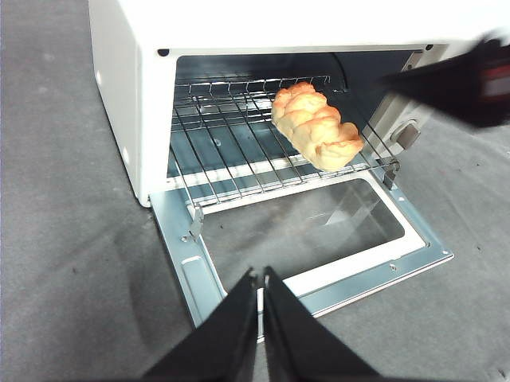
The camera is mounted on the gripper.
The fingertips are 21.4 cm off the tabletop.
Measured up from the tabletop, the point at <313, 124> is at 11.8 cm.
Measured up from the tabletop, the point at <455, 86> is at 20.9 cm.
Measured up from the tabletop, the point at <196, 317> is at 4.1 cm.
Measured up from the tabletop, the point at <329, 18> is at 20.8 cm.
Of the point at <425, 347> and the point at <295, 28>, the point at <425, 347> is lower.
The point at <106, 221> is 0.0 cm above the tabletop.
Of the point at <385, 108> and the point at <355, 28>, the point at <355, 28> is higher.
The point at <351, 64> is 11.2 cm above the tabletop.
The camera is 32.9 cm above the tabletop.
